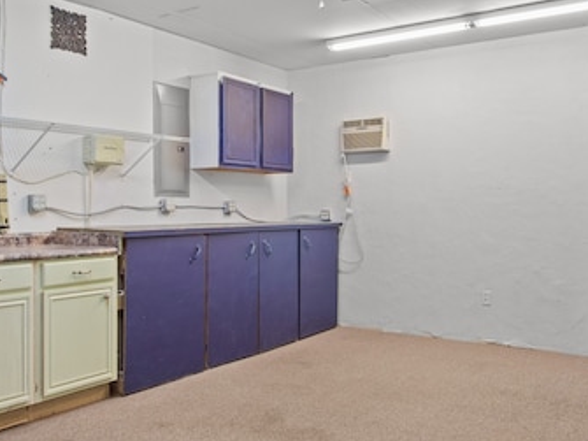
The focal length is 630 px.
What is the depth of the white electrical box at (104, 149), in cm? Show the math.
Edge pixels: (83, 151), (125, 151)
Real size ~ 27.9 cm
Size in the image = 125 - 83 = 42 px
Distance from the camera = focal length * real size / size in the image = 630 * 27.9 / 42 = 418.5 cm
